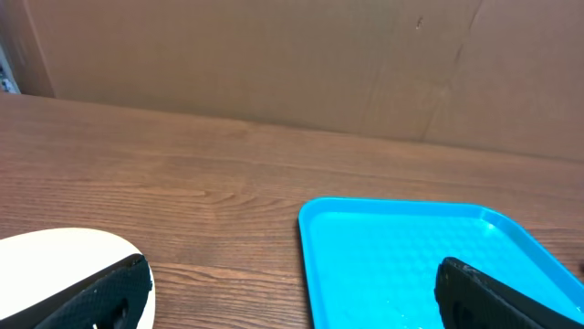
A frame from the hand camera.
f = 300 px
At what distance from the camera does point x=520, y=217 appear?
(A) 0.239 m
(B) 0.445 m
B
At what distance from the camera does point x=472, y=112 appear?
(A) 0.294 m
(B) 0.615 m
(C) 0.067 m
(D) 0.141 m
B
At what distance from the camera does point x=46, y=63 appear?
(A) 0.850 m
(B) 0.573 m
B
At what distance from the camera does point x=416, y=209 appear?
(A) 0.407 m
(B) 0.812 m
A
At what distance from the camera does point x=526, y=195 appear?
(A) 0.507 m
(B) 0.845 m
A
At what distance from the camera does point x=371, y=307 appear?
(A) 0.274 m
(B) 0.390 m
A
